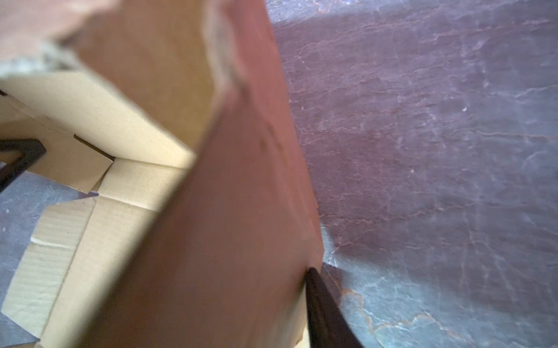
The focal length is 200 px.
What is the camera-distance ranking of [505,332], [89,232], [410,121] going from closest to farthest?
[505,332] < [410,121] < [89,232]

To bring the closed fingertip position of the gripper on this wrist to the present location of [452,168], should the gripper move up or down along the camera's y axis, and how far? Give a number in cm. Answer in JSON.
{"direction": "up", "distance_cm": 5.1}

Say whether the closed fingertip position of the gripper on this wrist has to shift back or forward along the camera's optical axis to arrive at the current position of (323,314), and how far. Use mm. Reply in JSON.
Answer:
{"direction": "back", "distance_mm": 28}

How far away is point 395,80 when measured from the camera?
18.0 cm

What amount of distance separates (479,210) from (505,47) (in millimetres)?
130

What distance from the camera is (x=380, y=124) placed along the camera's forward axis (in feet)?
0.569

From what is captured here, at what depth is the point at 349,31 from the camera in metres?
0.210

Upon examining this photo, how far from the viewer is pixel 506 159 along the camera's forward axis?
5.49 inches

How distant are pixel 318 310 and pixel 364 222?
104 mm

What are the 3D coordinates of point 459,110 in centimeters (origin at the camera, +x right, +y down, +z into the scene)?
(14.8, -4.4, 15.7)

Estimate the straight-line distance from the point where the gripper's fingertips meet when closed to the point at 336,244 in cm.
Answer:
8.1

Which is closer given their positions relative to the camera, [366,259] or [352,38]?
[366,259]

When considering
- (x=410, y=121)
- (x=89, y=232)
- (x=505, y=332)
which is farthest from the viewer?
(x=89, y=232)

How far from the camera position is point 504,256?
126mm

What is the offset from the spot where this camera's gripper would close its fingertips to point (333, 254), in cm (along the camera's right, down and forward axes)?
(4.7, 1.4, 6.2)

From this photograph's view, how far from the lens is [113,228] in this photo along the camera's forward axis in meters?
0.223

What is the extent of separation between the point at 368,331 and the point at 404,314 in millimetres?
27

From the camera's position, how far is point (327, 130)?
0.187 metres

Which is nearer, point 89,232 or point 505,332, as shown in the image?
point 505,332

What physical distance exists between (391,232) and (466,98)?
119 millimetres

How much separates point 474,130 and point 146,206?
31.1 cm

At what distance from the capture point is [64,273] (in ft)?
0.722

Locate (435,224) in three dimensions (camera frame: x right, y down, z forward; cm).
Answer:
(11.6, 3.8, 14.2)

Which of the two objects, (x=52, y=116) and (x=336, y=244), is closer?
(x=336, y=244)

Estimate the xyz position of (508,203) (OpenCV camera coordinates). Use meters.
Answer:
(0.158, 0.022, 0.133)

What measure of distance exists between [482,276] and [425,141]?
9.3 cm

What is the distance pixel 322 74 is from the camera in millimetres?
206
